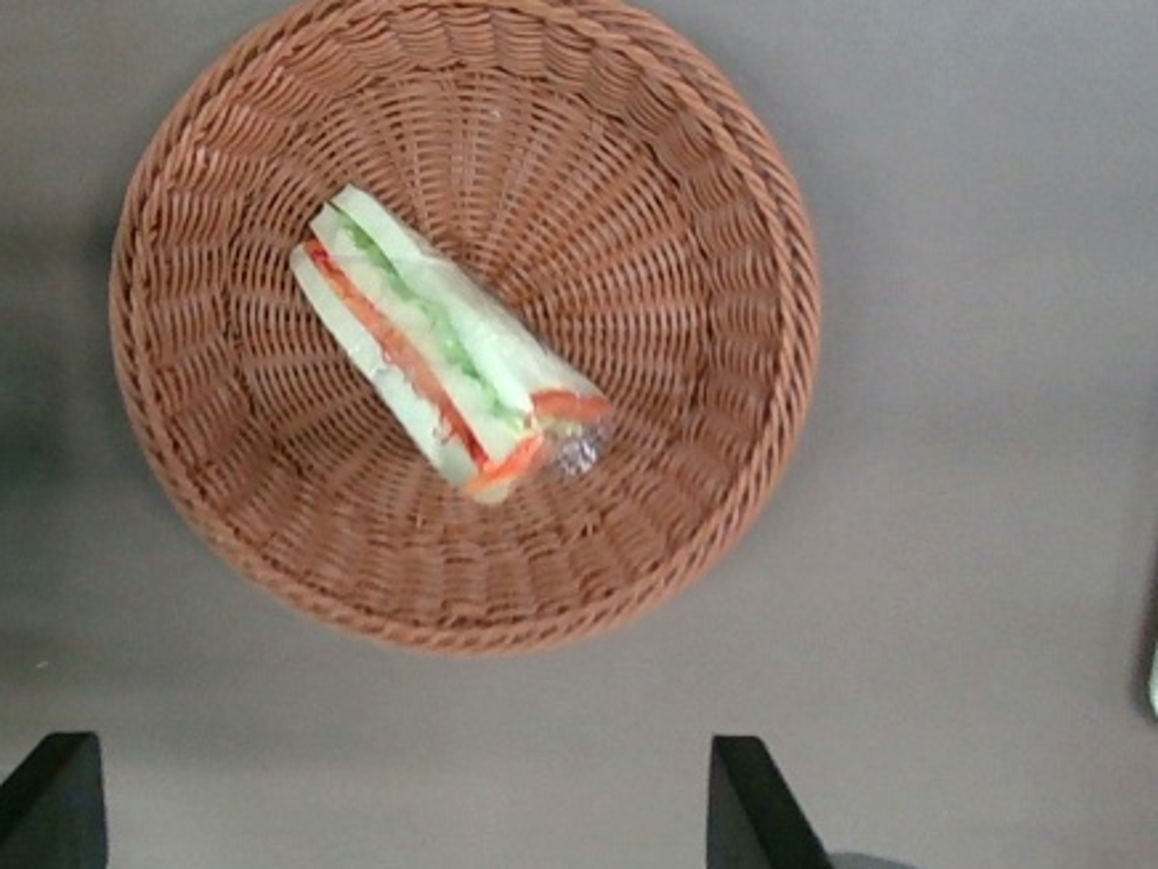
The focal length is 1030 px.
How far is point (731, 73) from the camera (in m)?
0.438
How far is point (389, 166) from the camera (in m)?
0.443
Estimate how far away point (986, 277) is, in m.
0.463
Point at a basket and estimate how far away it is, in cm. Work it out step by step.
Pixel: (521, 112)
Opposite edges: (112, 309), (816, 309)
Size in pixels = 816 − 112 = 704 px
Actual size ≈ 28.8 cm
Distance = focal length × actual size / size in pixels = 1030 × 28.8 / 704 = 42.1 cm
